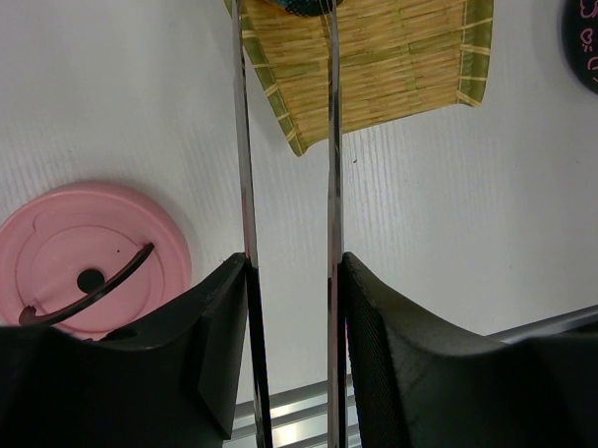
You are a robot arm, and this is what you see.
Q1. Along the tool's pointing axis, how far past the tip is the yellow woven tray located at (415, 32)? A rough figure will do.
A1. 0.16 m

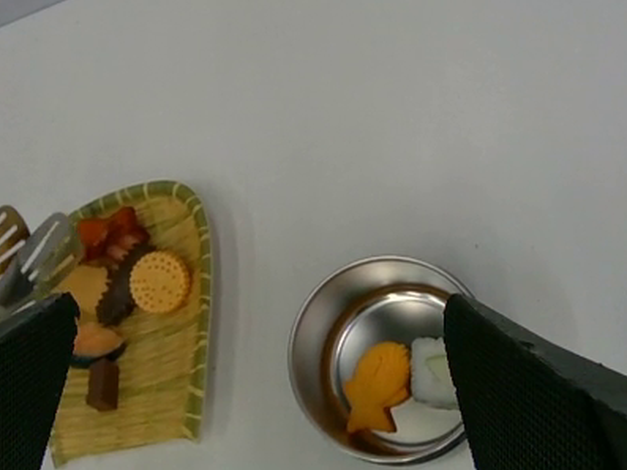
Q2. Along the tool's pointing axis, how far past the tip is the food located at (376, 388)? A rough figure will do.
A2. 0.08 m

